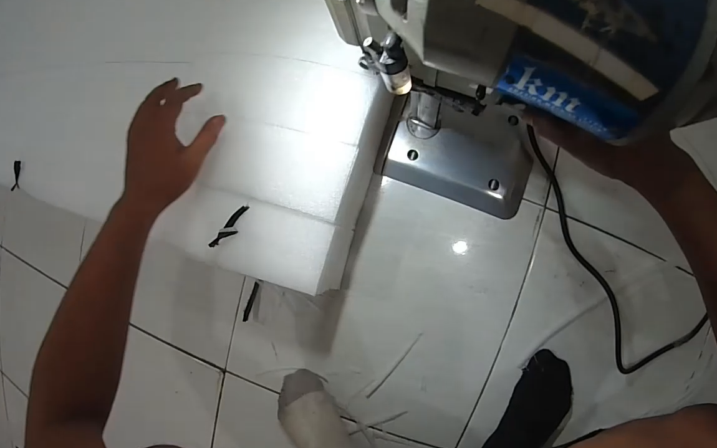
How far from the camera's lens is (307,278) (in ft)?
1.393

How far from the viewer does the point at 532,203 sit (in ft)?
1.689

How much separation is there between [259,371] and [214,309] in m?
0.127

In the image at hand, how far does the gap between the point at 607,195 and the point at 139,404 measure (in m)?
0.914

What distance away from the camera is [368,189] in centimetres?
54.5

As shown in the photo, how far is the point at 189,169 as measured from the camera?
365 mm

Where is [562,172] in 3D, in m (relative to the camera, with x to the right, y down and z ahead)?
(0.299, -0.085, 0.507)

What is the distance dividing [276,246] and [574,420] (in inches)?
20.51

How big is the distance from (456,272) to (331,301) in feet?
0.614

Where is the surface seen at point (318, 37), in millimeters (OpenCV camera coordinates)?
(-46, -231, 429)

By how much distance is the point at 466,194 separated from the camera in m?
0.527

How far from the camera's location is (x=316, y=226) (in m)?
0.423

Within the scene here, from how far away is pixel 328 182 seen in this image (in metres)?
0.416

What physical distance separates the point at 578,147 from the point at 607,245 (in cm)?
30.8

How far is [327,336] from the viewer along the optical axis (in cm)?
55.6

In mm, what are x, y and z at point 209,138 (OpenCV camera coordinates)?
(-155, -94, 377)

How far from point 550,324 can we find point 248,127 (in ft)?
1.592

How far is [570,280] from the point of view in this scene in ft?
1.625
